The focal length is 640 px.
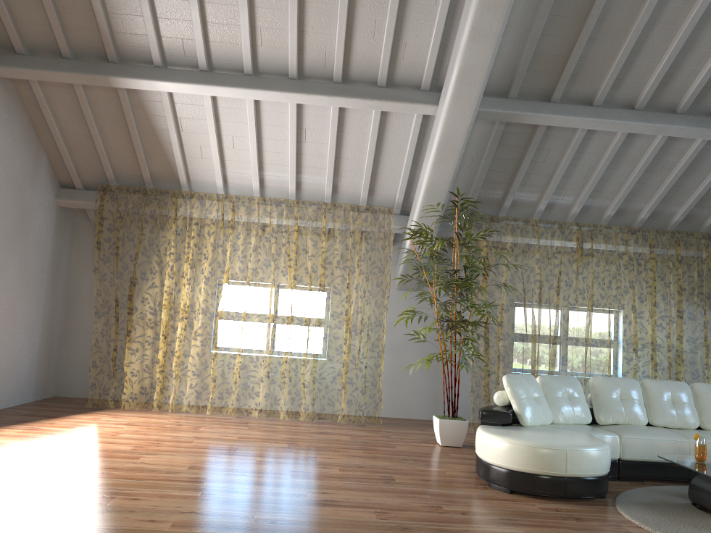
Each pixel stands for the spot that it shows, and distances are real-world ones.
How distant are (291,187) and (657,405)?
445 cm

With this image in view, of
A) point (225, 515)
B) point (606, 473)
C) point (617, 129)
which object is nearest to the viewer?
point (225, 515)

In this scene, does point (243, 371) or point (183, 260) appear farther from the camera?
point (183, 260)

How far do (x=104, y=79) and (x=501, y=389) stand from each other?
9282 millimetres

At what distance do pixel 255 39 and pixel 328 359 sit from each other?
9324mm

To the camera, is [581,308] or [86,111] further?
[581,308]

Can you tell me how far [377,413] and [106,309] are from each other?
777 centimetres

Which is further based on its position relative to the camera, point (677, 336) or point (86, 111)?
point (677, 336)

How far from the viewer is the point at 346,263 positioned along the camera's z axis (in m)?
14.6

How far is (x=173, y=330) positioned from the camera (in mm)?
15519

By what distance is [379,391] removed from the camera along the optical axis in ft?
43.8

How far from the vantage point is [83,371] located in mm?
8118

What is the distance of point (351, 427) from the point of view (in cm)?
712

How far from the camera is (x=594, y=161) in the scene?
7.09 metres

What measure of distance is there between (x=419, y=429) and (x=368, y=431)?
78 cm

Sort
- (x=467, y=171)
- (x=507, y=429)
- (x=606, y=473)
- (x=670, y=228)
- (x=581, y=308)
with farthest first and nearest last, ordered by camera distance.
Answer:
(x=581, y=308)
(x=670, y=228)
(x=467, y=171)
(x=507, y=429)
(x=606, y=473)

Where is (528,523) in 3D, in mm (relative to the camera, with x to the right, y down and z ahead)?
(997, 1483, 3705)

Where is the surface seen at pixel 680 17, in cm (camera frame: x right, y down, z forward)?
(280, -215, 553)

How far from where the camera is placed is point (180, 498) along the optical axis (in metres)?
3.73

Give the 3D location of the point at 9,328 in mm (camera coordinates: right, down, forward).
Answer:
(-3623, 648, 6722)

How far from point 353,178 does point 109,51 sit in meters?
2.89

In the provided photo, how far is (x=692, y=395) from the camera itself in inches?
230

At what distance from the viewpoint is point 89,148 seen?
7.20 meters
